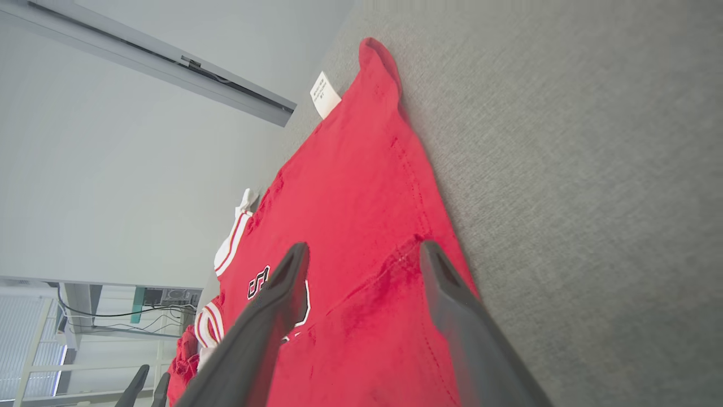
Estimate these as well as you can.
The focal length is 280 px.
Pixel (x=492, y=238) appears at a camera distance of 12 cm.
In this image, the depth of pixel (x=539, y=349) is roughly 10 cm.
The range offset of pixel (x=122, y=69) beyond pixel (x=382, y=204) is 34 cm.
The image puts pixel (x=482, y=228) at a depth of 13 cm.
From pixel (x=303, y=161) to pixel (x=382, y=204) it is 13 cm.
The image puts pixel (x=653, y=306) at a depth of 8 cm.
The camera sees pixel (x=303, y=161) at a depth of 27 cm.
